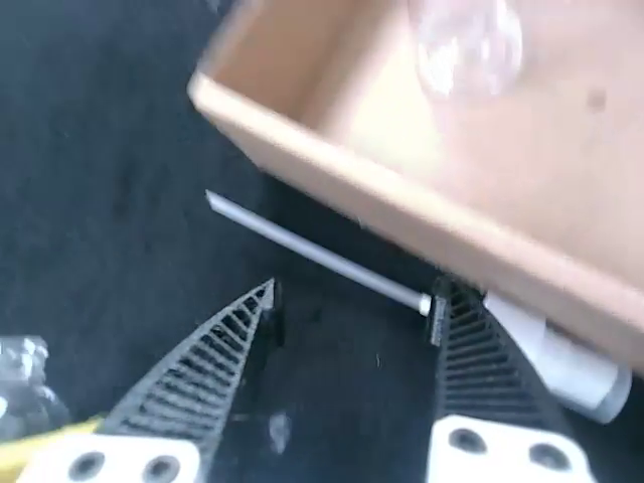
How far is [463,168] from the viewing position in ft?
0.556

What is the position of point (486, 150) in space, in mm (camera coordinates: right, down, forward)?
(63, -31, 169)

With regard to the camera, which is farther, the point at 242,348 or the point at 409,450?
the point at 409,450

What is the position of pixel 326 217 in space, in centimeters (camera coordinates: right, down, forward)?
(0.4, -0.7, 18.0)

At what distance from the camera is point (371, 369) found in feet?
0.516

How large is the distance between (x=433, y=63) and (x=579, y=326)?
0.357ft

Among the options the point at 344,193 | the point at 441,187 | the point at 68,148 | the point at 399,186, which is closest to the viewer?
the point at 399,186

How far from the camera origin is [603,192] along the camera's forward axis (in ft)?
0.504

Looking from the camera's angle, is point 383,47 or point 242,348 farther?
point 383,47

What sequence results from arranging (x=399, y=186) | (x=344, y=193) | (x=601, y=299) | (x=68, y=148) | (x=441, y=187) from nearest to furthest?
(x=601, y=299) → (x=399, y=186) → (x=344, y=193) → (x=441, y=187) → (x=68, y=148)

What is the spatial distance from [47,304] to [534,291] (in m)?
0.192

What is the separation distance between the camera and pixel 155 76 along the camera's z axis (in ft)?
0.727

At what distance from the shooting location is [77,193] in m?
0.214

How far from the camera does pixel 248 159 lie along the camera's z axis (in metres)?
0.198

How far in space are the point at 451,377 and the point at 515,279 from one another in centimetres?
3.9

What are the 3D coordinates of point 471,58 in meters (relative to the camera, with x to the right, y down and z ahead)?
(0.058, -0.066, 0.170)

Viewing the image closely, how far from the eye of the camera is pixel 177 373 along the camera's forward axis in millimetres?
96

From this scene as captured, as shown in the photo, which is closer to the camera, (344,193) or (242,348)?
(242,348)

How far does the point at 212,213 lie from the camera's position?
0.193m

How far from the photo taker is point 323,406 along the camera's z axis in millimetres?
157

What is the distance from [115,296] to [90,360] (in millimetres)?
27

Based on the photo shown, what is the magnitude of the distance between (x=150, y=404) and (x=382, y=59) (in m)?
0.160
